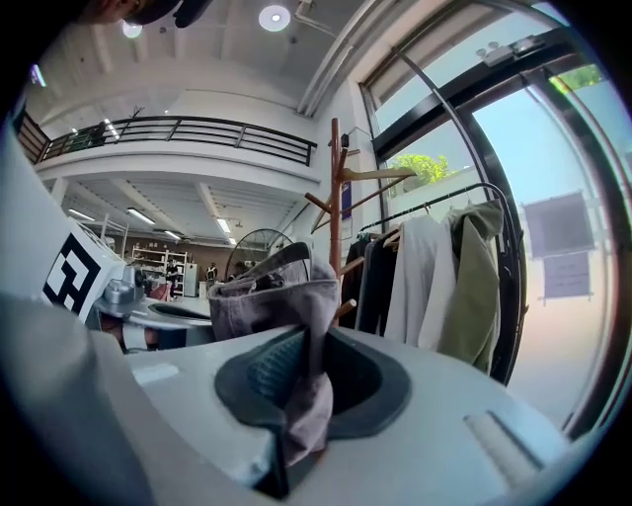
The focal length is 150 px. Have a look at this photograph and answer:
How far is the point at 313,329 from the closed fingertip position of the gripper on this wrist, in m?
0.010

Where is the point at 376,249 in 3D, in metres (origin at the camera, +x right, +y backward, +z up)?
(0.321, -0.789, 0.020)

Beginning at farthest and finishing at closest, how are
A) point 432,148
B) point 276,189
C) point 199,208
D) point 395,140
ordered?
1. point 199,208
2. point 276,189
3. point 395,140
4. point 432,148

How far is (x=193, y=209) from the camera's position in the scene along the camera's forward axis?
3022mm

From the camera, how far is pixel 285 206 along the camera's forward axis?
312.1 centimetres

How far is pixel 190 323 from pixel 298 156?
9.514ft

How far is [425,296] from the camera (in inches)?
21.15

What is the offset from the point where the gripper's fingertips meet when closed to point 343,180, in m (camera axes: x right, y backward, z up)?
(0.080, -0.307, 0.269)

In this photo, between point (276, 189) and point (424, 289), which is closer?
point (424, 289)

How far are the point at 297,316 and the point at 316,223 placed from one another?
0.479m

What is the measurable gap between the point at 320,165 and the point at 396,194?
1414mm

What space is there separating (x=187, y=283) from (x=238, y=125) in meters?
6.024

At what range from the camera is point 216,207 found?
3018 millimetres

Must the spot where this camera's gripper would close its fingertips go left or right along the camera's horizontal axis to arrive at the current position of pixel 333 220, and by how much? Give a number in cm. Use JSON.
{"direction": "right", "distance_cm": 4.7}

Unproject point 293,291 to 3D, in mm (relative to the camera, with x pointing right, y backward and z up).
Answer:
(-18, -107, -28)

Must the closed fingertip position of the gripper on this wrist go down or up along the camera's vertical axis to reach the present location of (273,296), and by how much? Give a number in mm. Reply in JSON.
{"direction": "up", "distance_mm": 20}

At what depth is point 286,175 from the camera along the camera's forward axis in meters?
2.029

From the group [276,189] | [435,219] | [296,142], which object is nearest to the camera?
[435,219]

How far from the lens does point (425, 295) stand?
21.28 inches

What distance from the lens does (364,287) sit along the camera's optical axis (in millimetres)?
783

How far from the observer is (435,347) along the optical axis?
0.365 m

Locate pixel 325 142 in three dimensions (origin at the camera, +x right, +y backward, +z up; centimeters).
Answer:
(11.5, -211.8, 180.6)

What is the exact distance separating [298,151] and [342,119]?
987mm

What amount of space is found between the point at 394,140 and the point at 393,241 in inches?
49.67

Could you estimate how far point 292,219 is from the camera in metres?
3.380

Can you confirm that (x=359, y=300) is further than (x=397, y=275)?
Yes

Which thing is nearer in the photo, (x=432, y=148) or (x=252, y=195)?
(x=432, y=148)
